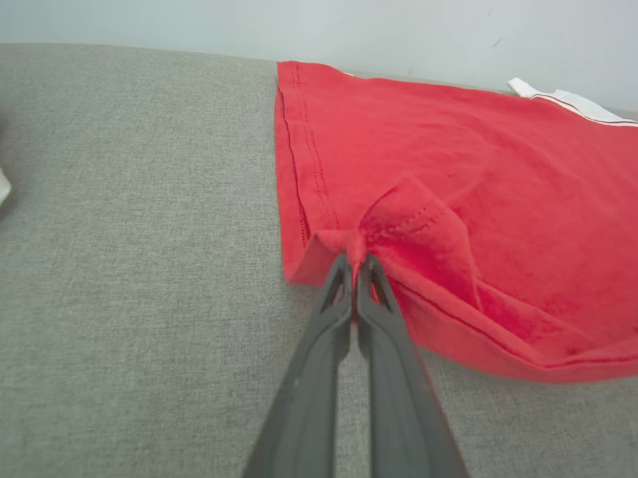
Give me the range from the camera to pixel column 559, row 245. Use cm. Return JSON.
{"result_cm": 19.8}
How far away does pixel column 144, row 18 sit from the point where this was shot? Use cm. Return JSON.
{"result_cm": 40.3}
What depth would a depth sensor at the camera report for pixel column 512, row 441? Use cm. Return JSON.
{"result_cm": 13.6}
Is pixel column 600, row 452 or is pixel column 74, row 208 the farther one from the camera? Return JSON.
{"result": "pixel column 74, row 208"}
Does pixel column 93, row 245 appear closer to the camera than pixel column 492, row 133 in this picture? Return JSON.
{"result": true}
Can you estimate how far pixel column 93, row 245 is from pixel column 74, row 208? Use cm. Return JSON.
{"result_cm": 2.8}
